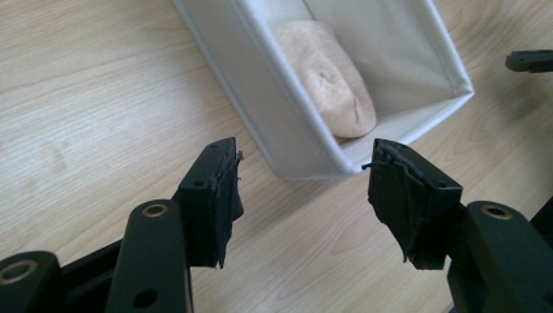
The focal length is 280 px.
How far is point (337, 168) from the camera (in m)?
0.142
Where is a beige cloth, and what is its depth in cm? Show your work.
Position in the image: (320, 60)
Edges: (297, 21), (363, 133)
Apparent size = sqrt((363 - 297)^2 + (133 - 21)^2) = 130 px
Actual size: about 9.1 cm
Depth = focal length * actual size / apparent size = 280 * 9.1 / 130 = 19.6 cm
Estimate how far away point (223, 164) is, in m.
0.087
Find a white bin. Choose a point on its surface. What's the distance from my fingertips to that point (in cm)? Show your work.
Where the fingertips would meet: pixel (302, 172), depth: about 11.2 cm
White bin: pixel (393, 35), depth: about 19.2 cm
Forward = object depth - fingertip depth = 19.2 - 11.2 = 8.0 cm
Right of the fingertips: about 7.0 cm
Down from the fingertips: about -8.9 cm
Straight-line distance = sqrt(forward^2 + right^2 + down^2) = sqrt(8.0^2 + 7.0^2 + (-8.9)^2) = 13.9 cm
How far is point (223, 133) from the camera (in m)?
0.218
